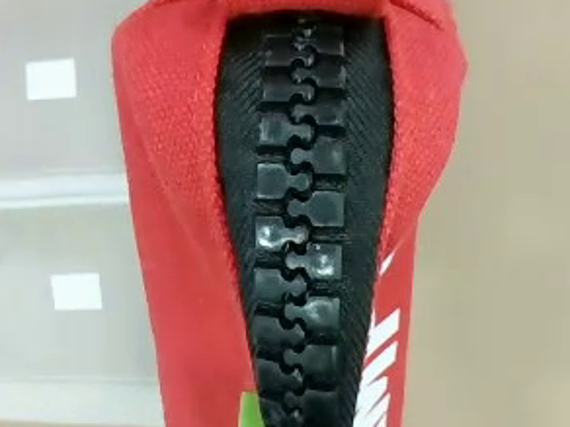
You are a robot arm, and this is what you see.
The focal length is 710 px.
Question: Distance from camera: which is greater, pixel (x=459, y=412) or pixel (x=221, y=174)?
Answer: pixel (x=459, y=412)

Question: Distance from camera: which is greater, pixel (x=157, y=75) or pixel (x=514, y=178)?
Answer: pixel (x=514, y=178)

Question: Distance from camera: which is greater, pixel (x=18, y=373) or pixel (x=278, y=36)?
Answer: pixel (x=18, y=373)

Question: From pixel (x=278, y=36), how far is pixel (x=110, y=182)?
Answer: 53.0 centimetres

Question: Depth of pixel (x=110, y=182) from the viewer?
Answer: 61.2 centimetres

